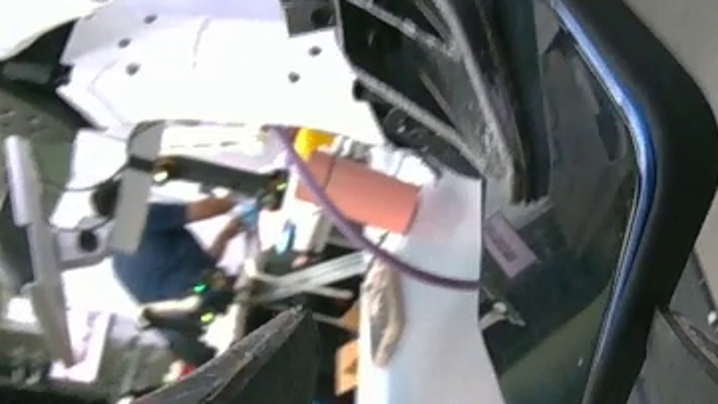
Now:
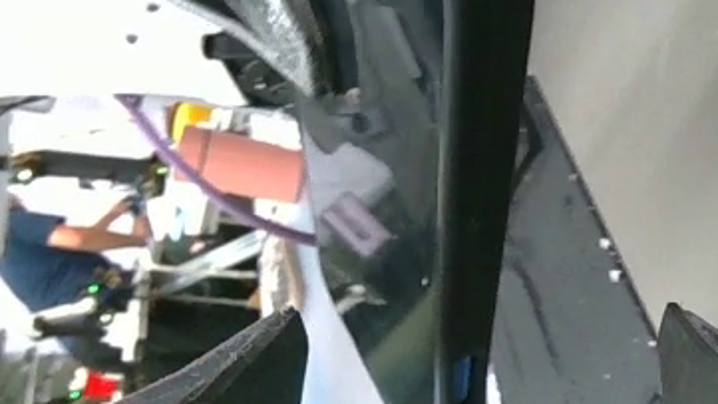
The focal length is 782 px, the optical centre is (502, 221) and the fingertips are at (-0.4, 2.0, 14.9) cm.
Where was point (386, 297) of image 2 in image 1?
[525, 319]
